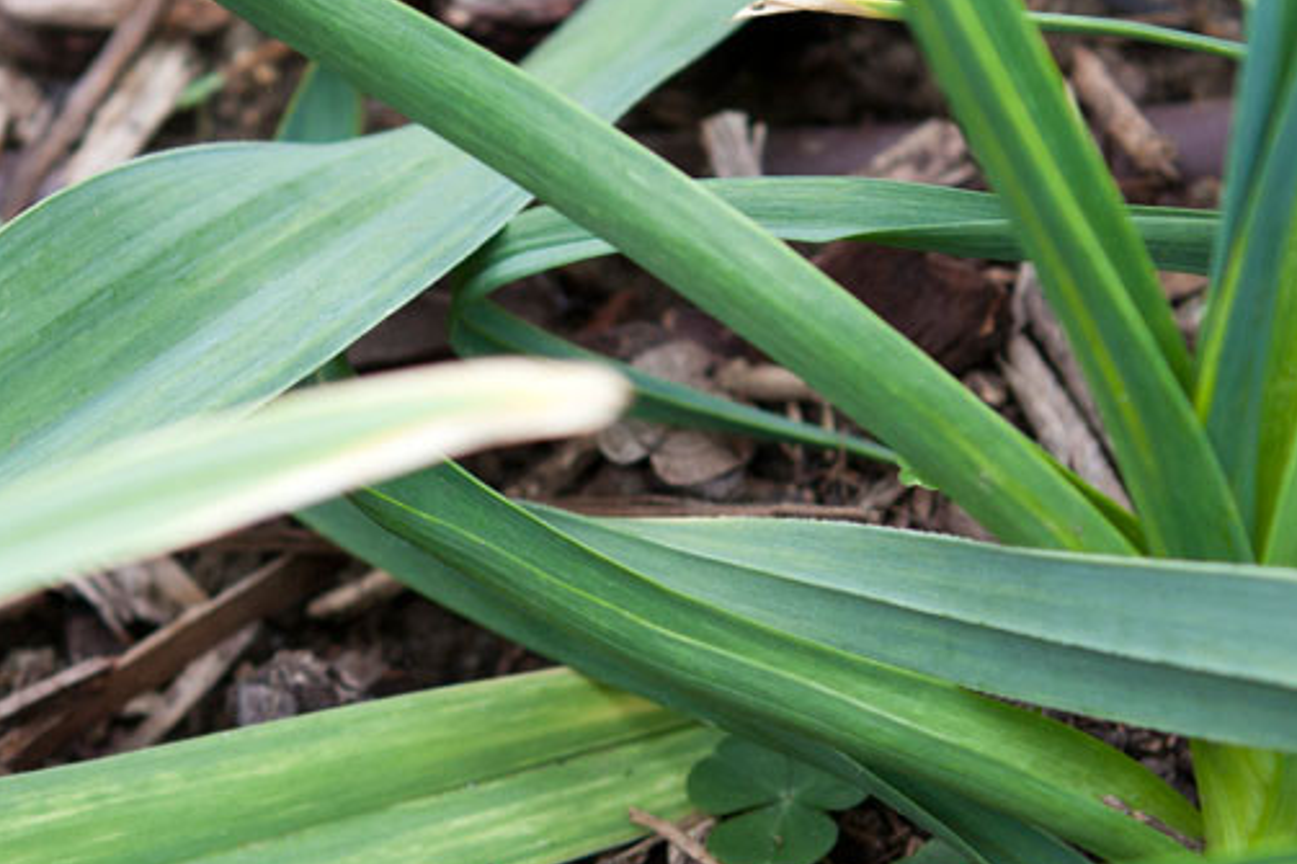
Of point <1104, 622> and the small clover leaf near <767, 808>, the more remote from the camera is the small clover leaf near <767, 808>.
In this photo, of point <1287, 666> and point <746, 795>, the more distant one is point <746, 795>.
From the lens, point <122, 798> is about 34.4 cm away.
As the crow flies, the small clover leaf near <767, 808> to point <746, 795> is 0.4 cm.
